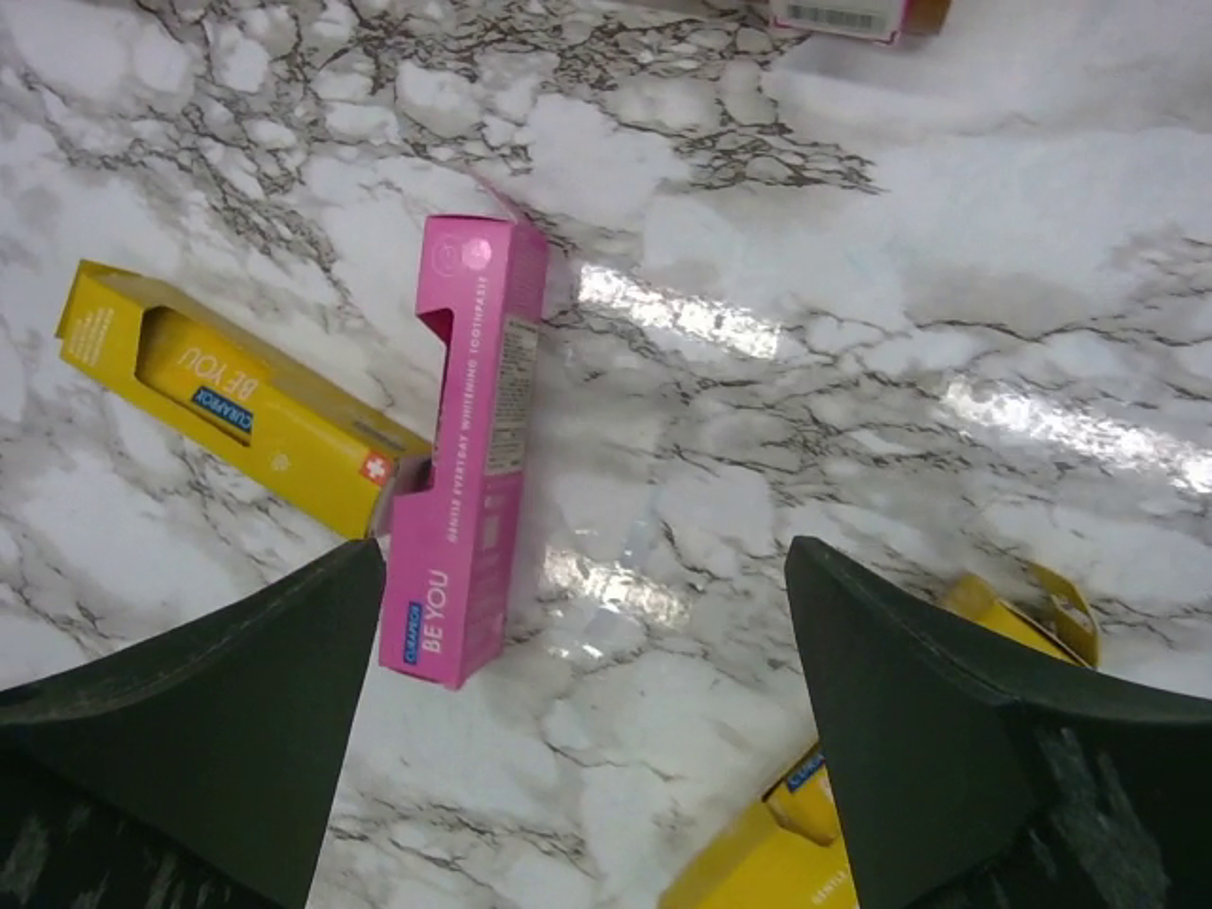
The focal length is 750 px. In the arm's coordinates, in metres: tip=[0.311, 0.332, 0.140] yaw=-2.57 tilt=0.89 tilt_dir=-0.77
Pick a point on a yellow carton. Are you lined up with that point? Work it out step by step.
Yellow carton: at (144, 339)
Going straight down, the gripper lands at: (688, 509)
Offset right in the picture ≈ -0.207 m
Offset up in the picture ≈ 0.067 m
Picture right, in the arm's axes = (cos(yaw), sin(yaw)) = (cos(-2.57), sin(-2.57)) = (-0.841, -0.541)
Picture up, in the arm's axes = (-sin(yaw), cos(yaw)) = (0.541, -0.841)
Move = offset right × picture right + offset up × picture up = -0.207 × (-0.841, -0.541) + 0.067 × (0.541, -0.841) = (0.210, 0.056) m
Target = tip + move = (0.311, 0.332) + (0.210, 0.056) = (0.521, 0.388) m
Length of the move = √(0.210² + 0.056²) = 0.217 m
Lined up (within 0.02 m)? 0.217 ≥ 0.02, so no
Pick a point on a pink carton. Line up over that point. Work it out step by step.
Pink carton: at (481, 264)
Going straight down, the gripper lands at: (688, 509)
Offset right in the picture ≈ -0.058 m
Offset up in the picture ≈ 0.081 m
Picture right, in the arm's axes = (cos(yaw), sin(yaw)) = (cos(-2.57), sin(-2.57)) = (-0.841, -0.541)
Picture up, in the arm's axes = (-sin(yaw), cos(yaw)) = (0.541, -0.841)
Move = offset right × picture right + offset up × picture up = -0.058 × (-0.841, -0.541) + 0.081 × (0.541, -0.841) = (0.093, -0.037) m
Target = tip + move = (0.311, 0.332) + (0.093, -0.037) = (0.404, 0.295) m
Length of the move = √(0.093² + (-0.037)²) = 0.100 m
Lined up before moving (within 0.02 m)? 0.100 ≥ 0.02, so no
